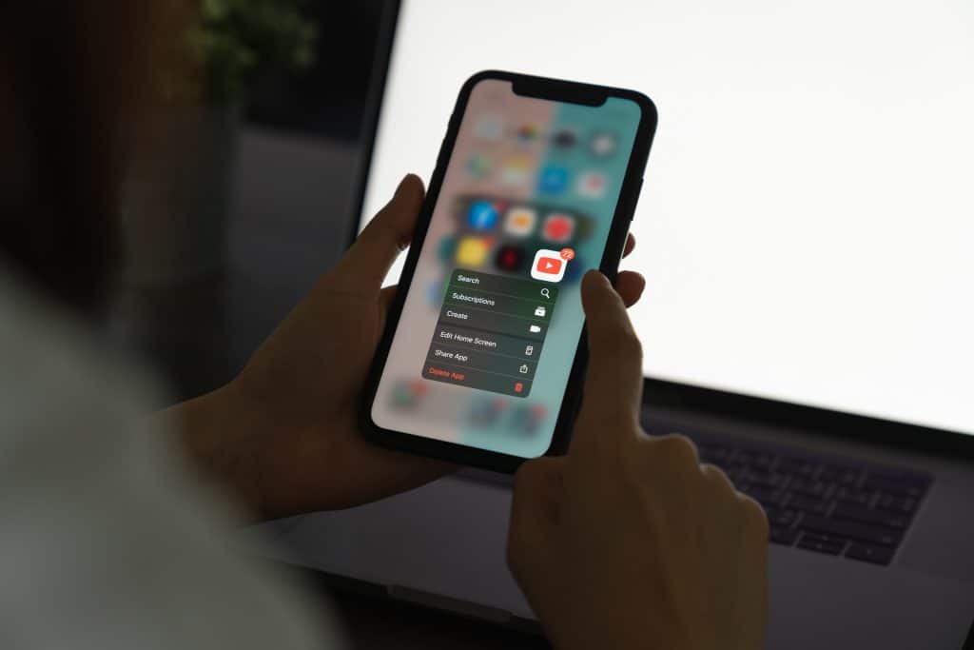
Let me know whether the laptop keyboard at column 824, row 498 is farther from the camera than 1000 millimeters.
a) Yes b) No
b) No
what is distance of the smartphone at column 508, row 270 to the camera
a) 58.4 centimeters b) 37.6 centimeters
a) 58.4 centimeters
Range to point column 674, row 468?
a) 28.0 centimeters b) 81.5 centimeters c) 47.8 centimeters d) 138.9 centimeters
c) 47.8 centimeters
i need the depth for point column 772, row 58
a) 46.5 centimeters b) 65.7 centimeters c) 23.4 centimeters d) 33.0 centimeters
b) 65.7 centimeters
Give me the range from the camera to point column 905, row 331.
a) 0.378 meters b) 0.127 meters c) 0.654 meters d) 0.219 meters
c) 0.654 meters
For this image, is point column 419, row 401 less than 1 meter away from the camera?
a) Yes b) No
a) Yes
